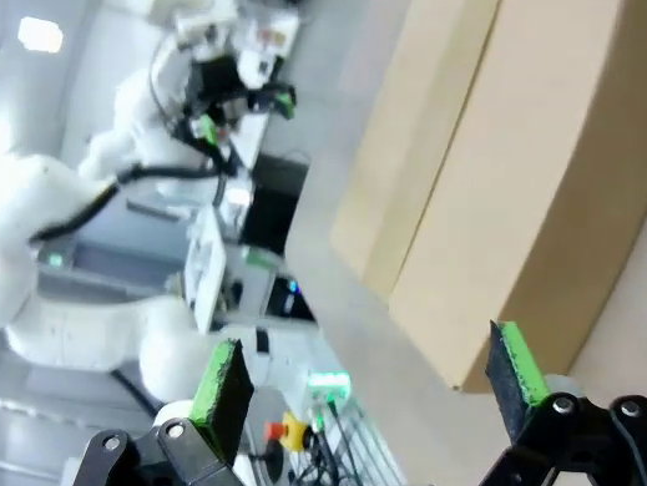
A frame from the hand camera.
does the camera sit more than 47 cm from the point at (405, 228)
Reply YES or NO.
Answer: NO.
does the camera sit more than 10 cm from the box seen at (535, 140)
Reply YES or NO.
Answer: YES.
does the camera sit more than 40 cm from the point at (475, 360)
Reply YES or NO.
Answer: NO.
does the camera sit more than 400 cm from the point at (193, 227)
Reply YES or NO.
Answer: NO.
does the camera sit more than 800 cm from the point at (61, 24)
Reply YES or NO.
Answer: NO.
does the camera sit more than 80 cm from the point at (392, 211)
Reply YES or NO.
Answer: NO.
